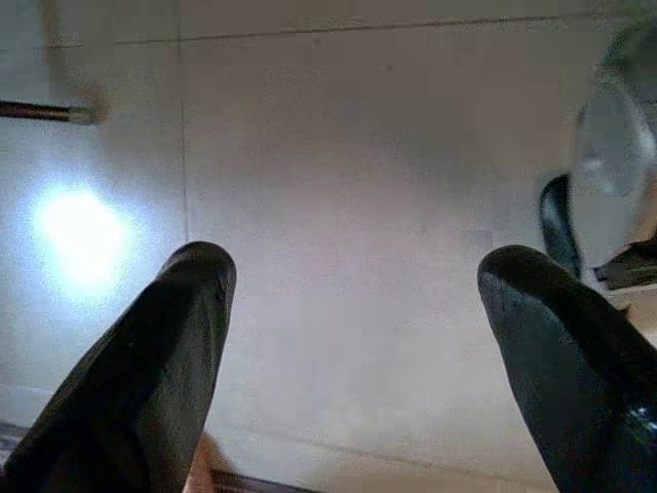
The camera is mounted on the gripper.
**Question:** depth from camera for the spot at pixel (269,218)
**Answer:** 58.2 centimetres

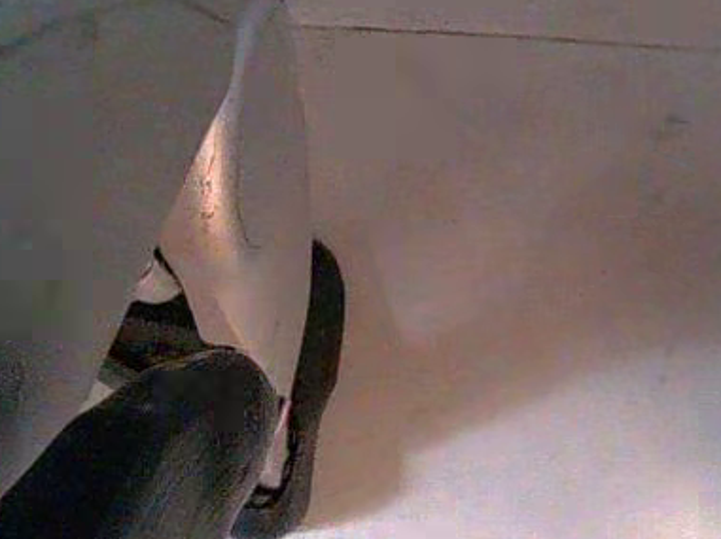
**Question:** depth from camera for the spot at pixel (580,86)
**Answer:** 50.7 centimetres

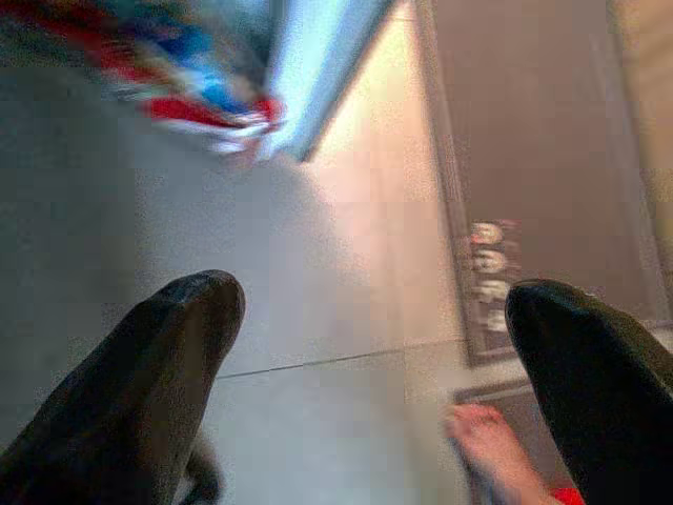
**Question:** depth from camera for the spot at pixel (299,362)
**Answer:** 62.5 centimetres

